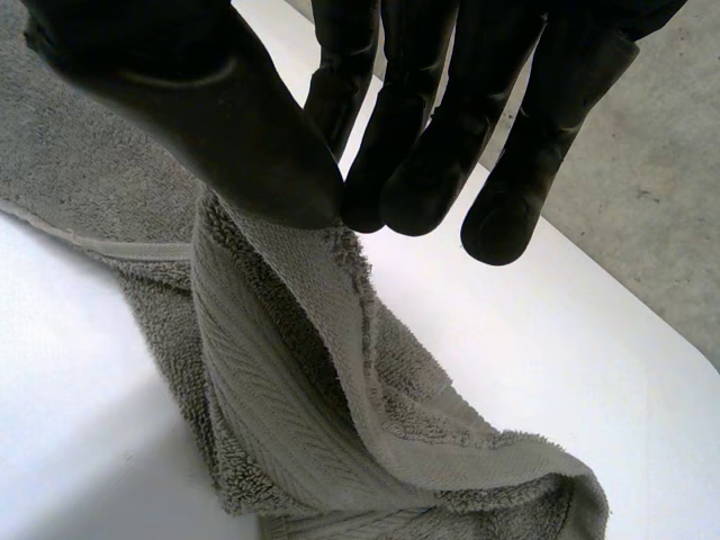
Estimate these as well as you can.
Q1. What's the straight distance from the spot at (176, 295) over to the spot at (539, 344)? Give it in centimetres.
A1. 29.7

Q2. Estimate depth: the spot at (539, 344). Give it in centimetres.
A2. 37.7

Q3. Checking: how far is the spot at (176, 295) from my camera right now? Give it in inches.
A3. 8.7

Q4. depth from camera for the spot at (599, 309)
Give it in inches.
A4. 19.7

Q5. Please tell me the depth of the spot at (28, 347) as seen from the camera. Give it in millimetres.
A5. 175

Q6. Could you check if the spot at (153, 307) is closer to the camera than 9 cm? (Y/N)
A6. N

